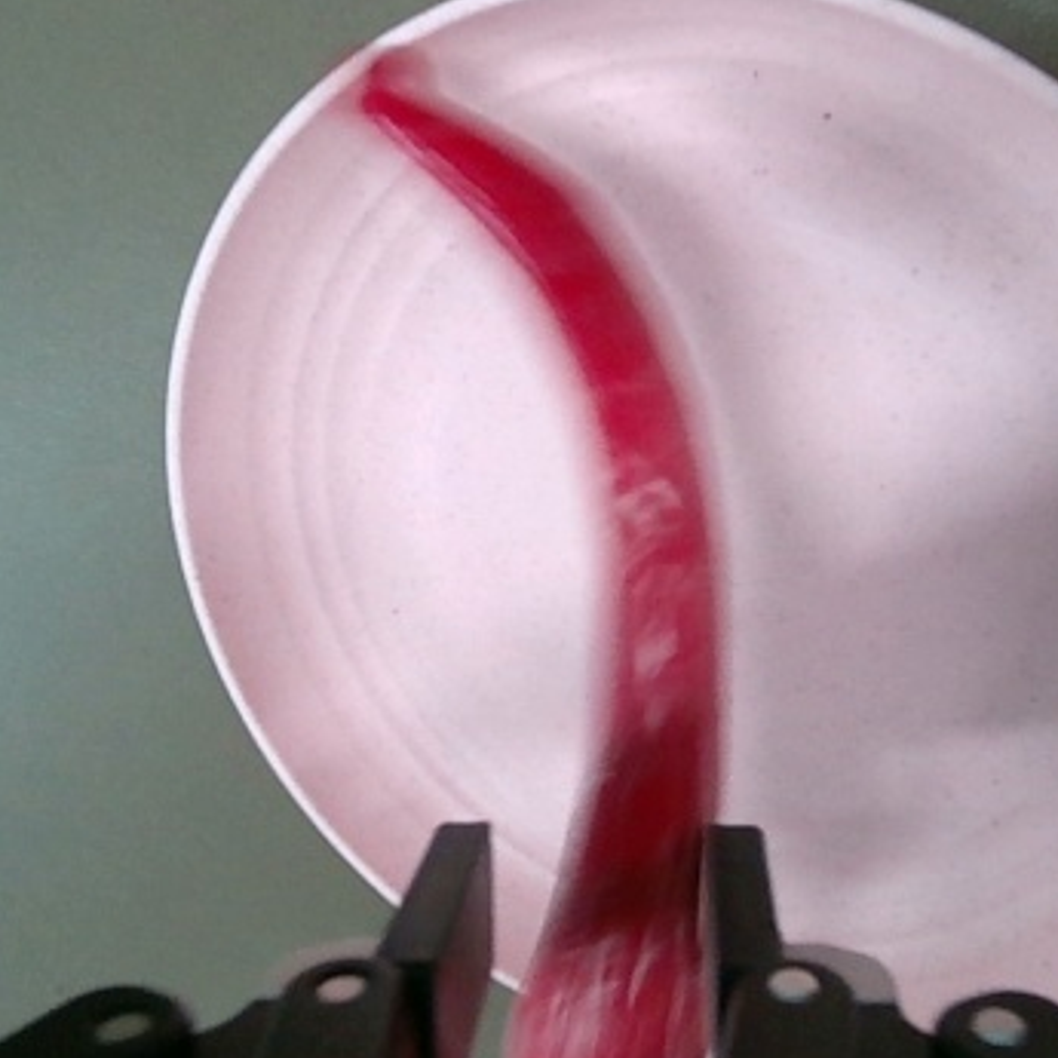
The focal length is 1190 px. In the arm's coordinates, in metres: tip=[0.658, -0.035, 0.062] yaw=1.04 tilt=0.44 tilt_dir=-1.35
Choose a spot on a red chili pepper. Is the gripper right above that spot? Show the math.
Red chili pepper: pixel (608, 1028)
Spot straight below the gripper: (594, 895)
Error right in the picture ≈ 0.009 m
Error up in the picture ≈ -0.003 m
Picture right, in the arm's axes = (cos(yaw), sin(yaw)) = (cos(1.04), sin(1.04)) = (0.506, 0.862)
Picture up, in the arm's axes = (-sin(yaw), cos(yaw)) = (-0.862, 0.506)
Move = error right × picture right + error up × picture up = 0.009 × (0.506, 0.862) + (-0.003) × (-0.862, 0.506) = (0.007, 0.006) m
Goal = tip + move = (0.658, -0.035) + (0.007, 0.006) = (0.665, -0.029) m
Length of the move = √(0.007² + 0.006²) = 0.009 m
Lined up (within 0.02 m)? 0.009 < 0.02, so yes
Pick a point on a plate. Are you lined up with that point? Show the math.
Plate: pixel (1010, 440)
Spot straight below the gripper: (594, 895)
Error right in the picture ≈ 0.047 m
Error up in the picture ≈ 0.052 m
Picture right, in the arm's axes = (cos(yaw), sin(yaw)) = (cos(1.04), sin(1.04)) = (0.506, 0.862)
Picture up, in the arm's axes = (-sin(yaw), cos(yaw)) = (-0.862, 0.506)
Move = error right × picture right + error up × picture up = 0.047 × (0.506, 0.862) + 0.052 × (-0.862, 0.506) = (-0.021, 0.067) m
Goal = tip + move = (0.658, -0.035) + (-0.021, 0.067) = (0.637, 0.032) m
Length of the move = √((-0.021)² + 0.067²) = 0.070 m
Lined up (within 0.02 m)? 0.070 ≥ 0.02, so no
